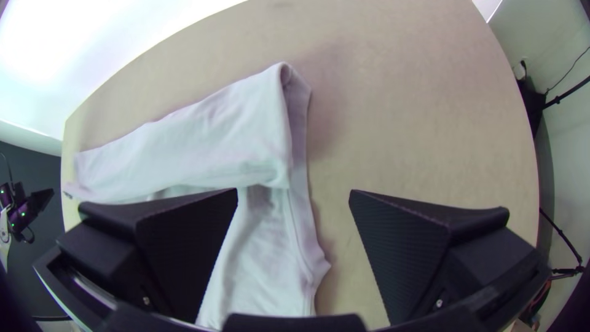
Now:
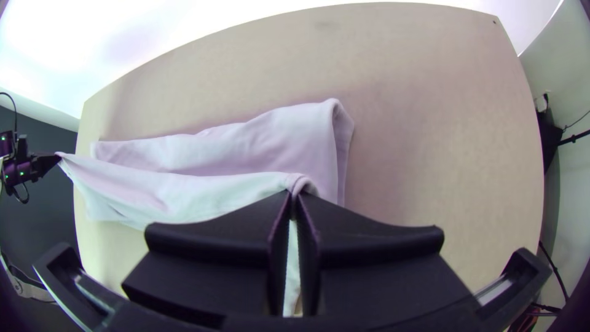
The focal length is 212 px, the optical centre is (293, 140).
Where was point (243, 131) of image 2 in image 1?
[202, 107]
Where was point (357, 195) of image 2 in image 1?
[326, 157]
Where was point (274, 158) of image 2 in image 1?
[230, 127]
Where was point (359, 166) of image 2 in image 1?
[323, 127]
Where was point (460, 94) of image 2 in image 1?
[421, 48]
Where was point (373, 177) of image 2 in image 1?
[340, 136]
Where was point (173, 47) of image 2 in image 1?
[142, 50]
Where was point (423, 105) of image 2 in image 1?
[382, 61]
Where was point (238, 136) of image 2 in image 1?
[198, 112]
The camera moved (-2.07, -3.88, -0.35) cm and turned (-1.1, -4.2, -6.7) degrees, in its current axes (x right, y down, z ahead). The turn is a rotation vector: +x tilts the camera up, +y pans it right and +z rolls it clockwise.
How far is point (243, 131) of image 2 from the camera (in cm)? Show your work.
In image 1: (202, 107)
Lens distortion: too large to triangulate
Depth by eye ≈ 20.8 cm
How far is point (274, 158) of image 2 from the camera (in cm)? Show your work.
In image 1: (230, 127)
Lens distortion: small
With the camera's turn undone = (230, 127) rotated by (1.1, 4.2, 6.7) degrees = (249, 117)
Shift in y = 117 - 158 = -41 px
Pixels from centre = 117 - 140 = -23 px
Depth = (focal length × move down - pixels from centre × move ahead) / shift = (212 × (-3.88) - (-23) × (-0.35)) / (-41) = (-822.56 - 8.05) / (-41) = -830.61 / (-41) = 20.3 cm
